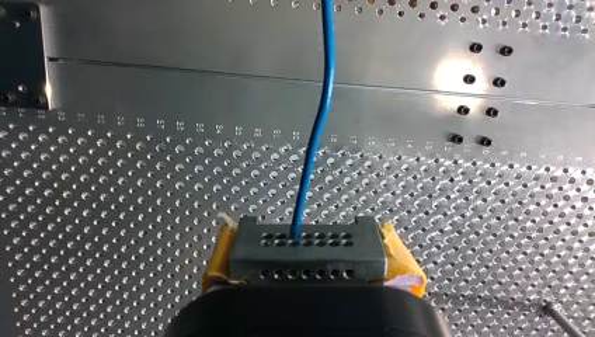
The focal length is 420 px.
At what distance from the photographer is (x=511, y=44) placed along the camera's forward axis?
413 millimetres

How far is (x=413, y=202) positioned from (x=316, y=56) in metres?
0.188

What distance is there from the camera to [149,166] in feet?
1.472

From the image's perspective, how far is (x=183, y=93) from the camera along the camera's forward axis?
42.6 centimetres

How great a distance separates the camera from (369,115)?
0.434 metres

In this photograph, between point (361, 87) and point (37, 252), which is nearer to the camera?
point (361, 87)

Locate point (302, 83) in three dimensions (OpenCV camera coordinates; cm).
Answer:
(0.3, -9.7, 42.4)

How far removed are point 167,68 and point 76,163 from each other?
143 millimetres

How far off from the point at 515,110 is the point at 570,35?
0.276ft

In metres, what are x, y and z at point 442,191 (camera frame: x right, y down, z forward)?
(0.156, 0.012, 0.460)

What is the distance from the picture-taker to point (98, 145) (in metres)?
0.442

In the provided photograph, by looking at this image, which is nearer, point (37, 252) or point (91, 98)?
point (91, 98)

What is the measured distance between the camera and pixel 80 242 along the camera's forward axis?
47.5cm

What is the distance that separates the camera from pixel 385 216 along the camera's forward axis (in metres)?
0.469

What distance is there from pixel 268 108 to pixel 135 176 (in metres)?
0.161

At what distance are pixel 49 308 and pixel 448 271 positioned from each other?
0.469 m

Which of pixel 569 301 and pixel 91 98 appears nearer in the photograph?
pixel 91 98

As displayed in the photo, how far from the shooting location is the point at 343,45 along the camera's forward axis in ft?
1.354

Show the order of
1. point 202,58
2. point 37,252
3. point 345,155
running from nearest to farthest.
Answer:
1. point 202,58
2. point 345,155
3. point 37,252

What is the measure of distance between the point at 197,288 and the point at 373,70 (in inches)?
12.34

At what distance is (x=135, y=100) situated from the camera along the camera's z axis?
0.428m

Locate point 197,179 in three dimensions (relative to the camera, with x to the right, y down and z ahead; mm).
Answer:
(-110, -1, 453)

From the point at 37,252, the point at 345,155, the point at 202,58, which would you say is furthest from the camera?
the point at 37,252
